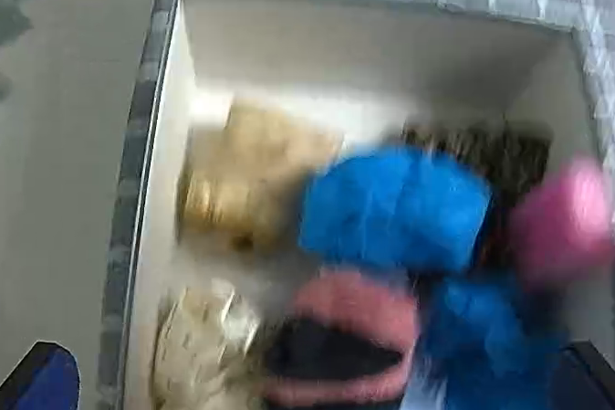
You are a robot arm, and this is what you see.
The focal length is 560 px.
Operator: With respect to the image's vertical axis, is the white box near x=363, y=68 displaced down or up from the blue cloth near x=383, y=209? Answer in JSON.
Robot: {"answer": "up"}
Operator: Is the blue cloth near x=383, y=209 less than 0.04 m wide? Answer in JSON.
Robot: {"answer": false}
